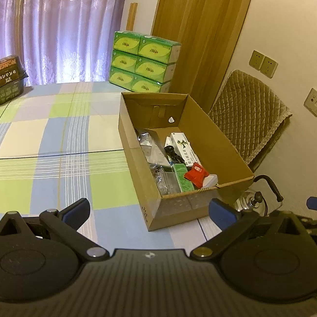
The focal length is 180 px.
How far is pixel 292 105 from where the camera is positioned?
62.0 cm

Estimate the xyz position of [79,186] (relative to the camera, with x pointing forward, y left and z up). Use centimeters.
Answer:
(38.8, 18.1, -6.5)

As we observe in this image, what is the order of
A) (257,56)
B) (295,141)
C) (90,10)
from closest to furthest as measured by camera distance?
(295,141), (257,56), (90,10)

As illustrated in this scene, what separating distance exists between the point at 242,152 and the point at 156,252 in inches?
34.64

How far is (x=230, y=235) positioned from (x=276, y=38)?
96.0cm

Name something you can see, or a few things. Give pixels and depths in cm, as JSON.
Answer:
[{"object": "checked cloth", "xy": [32, 146], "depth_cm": 42.7}]

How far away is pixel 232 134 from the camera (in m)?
0.893

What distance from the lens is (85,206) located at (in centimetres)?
12.6

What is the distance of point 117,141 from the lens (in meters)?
0.517

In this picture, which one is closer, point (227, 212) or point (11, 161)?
point (227, 212)

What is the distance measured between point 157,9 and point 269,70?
59.1cm

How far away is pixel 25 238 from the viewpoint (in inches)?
2.18

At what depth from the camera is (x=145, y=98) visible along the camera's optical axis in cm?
50.0

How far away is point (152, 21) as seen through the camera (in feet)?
2.133

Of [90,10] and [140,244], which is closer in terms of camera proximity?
[140,244]

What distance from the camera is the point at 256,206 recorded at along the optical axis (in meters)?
0.646

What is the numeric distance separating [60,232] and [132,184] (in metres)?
0.358

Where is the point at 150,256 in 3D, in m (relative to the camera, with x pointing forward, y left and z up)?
(0.059, 0.003, -0.035)
